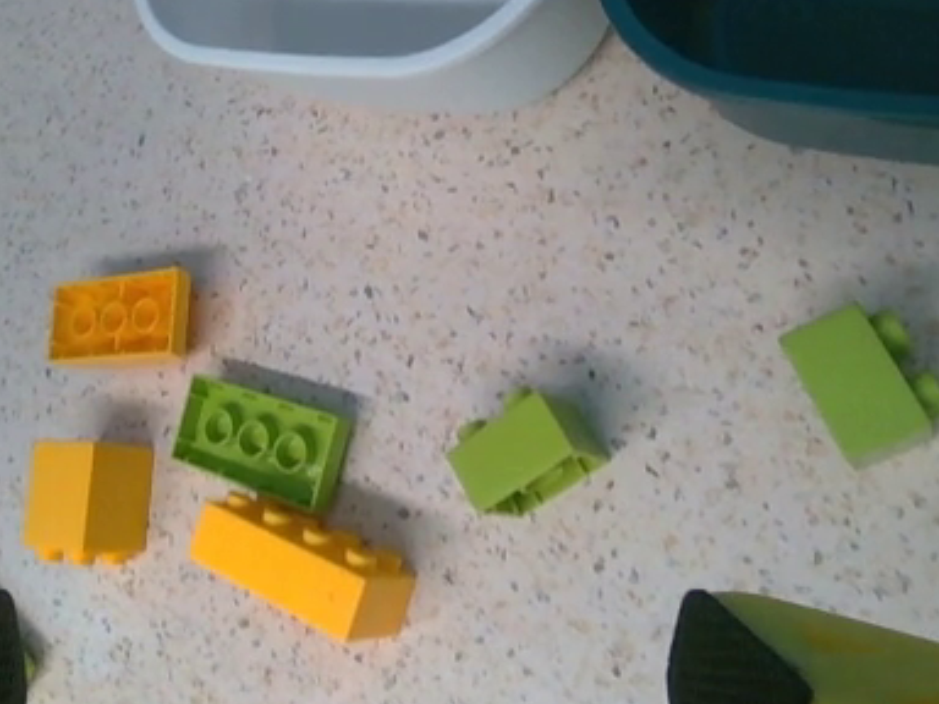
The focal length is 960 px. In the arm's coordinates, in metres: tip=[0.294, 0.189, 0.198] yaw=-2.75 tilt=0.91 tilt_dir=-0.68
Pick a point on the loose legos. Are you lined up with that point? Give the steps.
Loose legos: at (262, 438)
Spot straight below the gripper: (724, 605)
Gap right in the picture ~ -0.141 m
Gap up in the picture ~ 0.054 m
Picture right, in the arm's axes = (cos(yaw), sin(yaw)) = (cos(-2.75), sin(-2.75)) = (-0.924, -0.382)
Picture up, in the arm's axes = (-sin(yaw), cos(yaw)) = (0.382, -0.924)
Move = gap right * picture right + gap up * picture up = -0.141 * (-0.924, -0.382) + 0.054 * (0.382, -0.924) = (0.151, 0.004) m
Goal = tip + move = (0.294, 0.189) + (0.151, 0.004) = (0.445, 0.193) m
Length of the move = sqrt(0.151**2 + 0.004**2) = 0.151 m
Lined up (within 0.02 m)? 0.151 >= 0.02, so no
